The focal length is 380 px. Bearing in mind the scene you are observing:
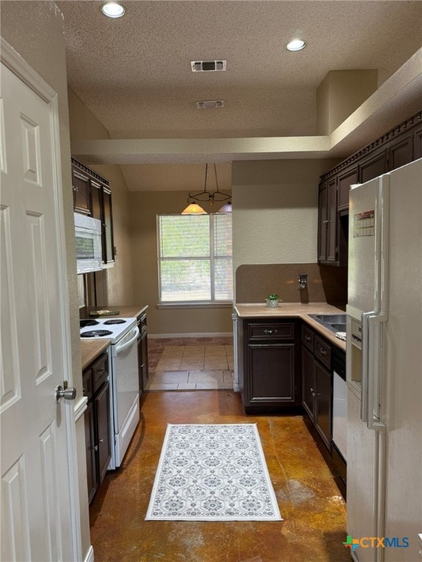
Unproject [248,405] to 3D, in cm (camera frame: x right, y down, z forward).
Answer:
(36, 118, 354)

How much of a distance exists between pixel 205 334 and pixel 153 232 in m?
2.06

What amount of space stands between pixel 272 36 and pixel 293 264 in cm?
221

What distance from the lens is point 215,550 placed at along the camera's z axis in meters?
1.94

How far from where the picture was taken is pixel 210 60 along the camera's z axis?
2.93 m

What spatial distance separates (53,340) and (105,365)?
3.47 ft

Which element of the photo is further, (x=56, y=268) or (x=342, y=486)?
(x=342, y=486)

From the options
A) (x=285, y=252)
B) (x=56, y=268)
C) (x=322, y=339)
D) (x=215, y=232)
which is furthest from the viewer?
(x=215, y=232)

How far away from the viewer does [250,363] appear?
11.5 feet

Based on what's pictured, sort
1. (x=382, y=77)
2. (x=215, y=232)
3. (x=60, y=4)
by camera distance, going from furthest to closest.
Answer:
(x=215, y=232) > (x=382, y=77) > (x=60, y=4)

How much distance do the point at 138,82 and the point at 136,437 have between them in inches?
122

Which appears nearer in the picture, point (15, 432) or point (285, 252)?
point (15, 432)

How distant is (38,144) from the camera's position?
138 centimetres

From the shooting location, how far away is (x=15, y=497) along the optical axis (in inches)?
45.7

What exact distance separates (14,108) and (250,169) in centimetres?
306

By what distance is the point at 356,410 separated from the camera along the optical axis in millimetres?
1717

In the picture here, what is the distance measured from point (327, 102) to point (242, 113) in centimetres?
102

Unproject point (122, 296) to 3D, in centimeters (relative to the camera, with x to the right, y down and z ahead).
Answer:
(-135, 23, 574)

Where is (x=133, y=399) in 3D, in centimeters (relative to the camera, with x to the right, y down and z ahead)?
(-66, 101, 321)

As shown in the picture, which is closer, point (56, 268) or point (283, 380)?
point (56, 268)

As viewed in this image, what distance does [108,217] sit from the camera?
4.09 meters

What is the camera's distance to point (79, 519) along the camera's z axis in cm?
169

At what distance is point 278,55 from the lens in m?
2.90
